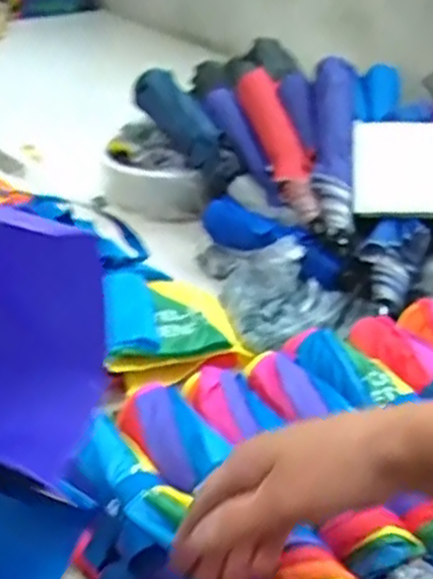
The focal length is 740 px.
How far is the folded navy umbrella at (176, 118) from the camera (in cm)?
103.1
